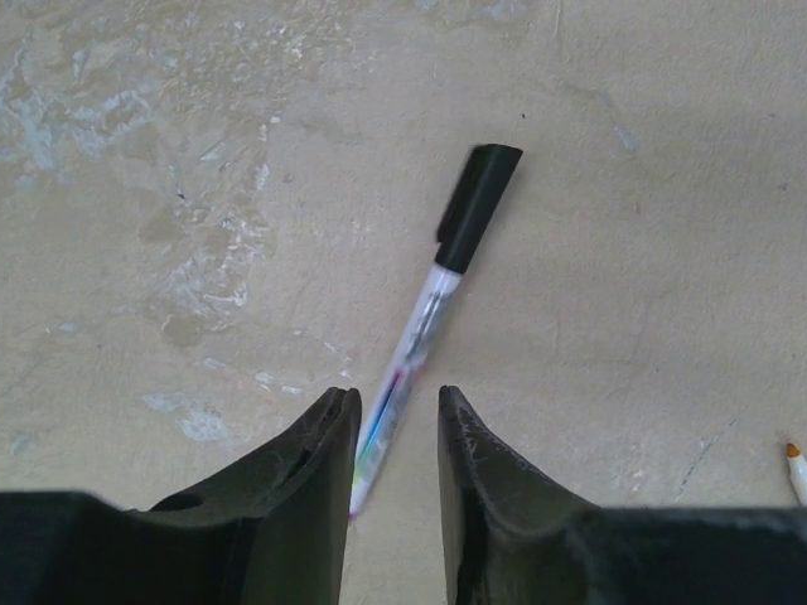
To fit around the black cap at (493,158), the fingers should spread 0.014m.
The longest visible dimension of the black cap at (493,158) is 0.043m.
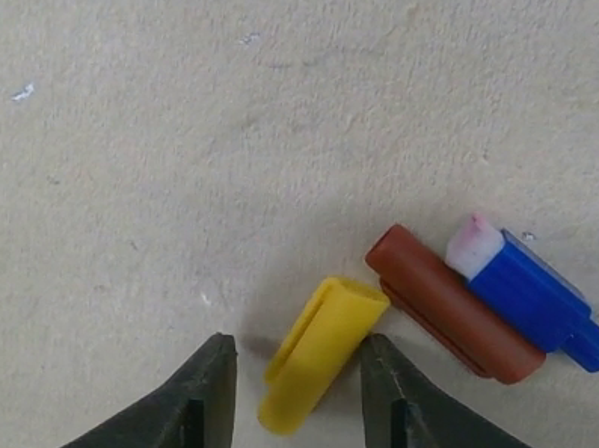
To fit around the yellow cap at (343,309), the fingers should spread 0.014m.
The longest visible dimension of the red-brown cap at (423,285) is 0.041m.
